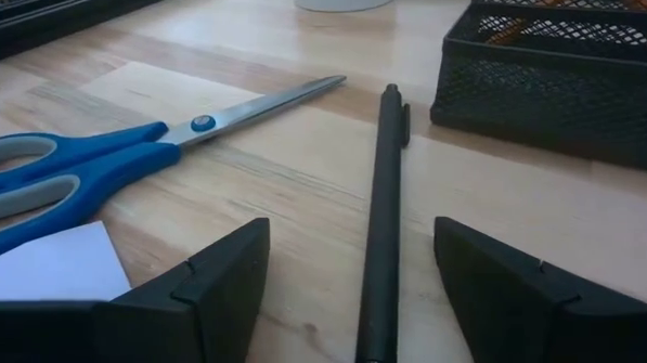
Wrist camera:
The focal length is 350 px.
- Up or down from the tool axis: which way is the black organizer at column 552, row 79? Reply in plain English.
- In the end effector's frame, the vertical direction toward the black organizer at column 552, row 79 is up.
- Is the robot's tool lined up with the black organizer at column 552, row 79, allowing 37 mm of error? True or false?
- false
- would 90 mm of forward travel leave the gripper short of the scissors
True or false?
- false
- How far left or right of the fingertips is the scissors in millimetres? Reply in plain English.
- The arm's lateral step to align the jaws with the scissors is 107 mm left.
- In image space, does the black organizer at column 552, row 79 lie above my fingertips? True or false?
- True.
